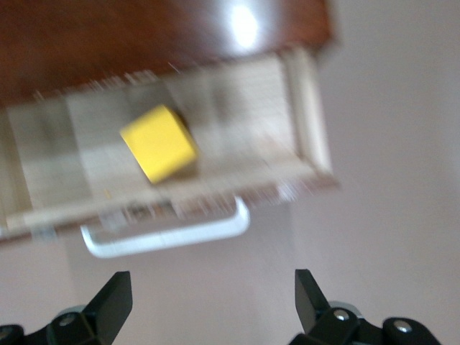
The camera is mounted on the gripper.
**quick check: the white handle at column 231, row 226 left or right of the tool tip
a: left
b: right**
b: right

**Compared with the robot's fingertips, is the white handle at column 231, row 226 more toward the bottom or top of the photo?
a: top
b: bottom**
a: top

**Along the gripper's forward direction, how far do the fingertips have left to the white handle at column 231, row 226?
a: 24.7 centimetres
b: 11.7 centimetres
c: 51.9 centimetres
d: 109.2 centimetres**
a: 24.7 centimetres

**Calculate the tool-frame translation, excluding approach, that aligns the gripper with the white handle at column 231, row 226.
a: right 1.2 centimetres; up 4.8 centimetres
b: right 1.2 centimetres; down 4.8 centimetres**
b: right 1.2 centimetres; down 4.8 centimetres

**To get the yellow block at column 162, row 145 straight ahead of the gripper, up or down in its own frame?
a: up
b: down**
a: up

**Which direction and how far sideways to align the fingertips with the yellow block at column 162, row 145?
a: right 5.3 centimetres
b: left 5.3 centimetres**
b: left 5.3 centimetres

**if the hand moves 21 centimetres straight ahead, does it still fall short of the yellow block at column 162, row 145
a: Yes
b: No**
b: No

